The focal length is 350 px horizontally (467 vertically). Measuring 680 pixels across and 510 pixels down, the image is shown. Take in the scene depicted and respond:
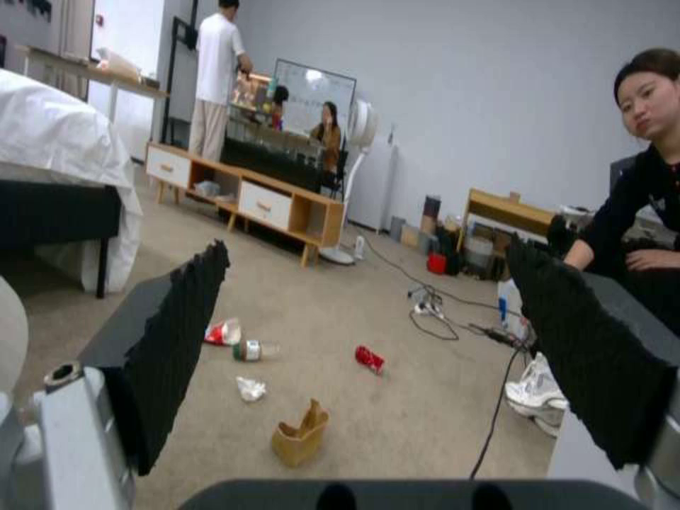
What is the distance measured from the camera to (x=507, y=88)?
4.952 m

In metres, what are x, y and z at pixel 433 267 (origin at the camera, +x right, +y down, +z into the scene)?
(1.034, 0.105, 3.766)

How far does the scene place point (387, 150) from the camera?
17.194 feet

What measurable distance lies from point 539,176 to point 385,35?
279.3 cm

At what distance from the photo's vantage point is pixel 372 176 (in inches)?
209.48

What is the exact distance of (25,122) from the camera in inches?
39.69

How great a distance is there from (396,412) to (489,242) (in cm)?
339.2

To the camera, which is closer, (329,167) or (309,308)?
(309,308)

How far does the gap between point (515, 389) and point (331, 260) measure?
5.695ft

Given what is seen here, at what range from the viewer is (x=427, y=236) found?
15.300 ft

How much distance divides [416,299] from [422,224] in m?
2.332

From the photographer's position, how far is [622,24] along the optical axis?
4.541m

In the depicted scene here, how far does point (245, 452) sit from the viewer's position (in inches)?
35.24

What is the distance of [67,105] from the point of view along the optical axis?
1140 millimetres

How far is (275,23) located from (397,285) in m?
4.597

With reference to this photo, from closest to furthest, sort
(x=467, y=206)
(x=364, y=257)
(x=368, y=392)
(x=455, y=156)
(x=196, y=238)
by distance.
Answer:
1. (x=368, y=392)
2. (x=196, y=238)
3. (x=364, y=257)
4. (x=467, y=206)
5. (x=455, y=156)

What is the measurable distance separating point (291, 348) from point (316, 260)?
4.384 feet

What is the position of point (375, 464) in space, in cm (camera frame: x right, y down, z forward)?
(10.5, 45.4, 99.0)

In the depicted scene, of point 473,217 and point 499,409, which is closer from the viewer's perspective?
point 499,409

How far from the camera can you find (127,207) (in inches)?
52.85

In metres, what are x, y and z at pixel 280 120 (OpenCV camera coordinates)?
(-0.698, -1.193, 4.077)

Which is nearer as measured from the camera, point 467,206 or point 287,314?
point 287,314

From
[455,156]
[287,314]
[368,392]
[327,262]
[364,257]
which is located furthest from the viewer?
[455,156]
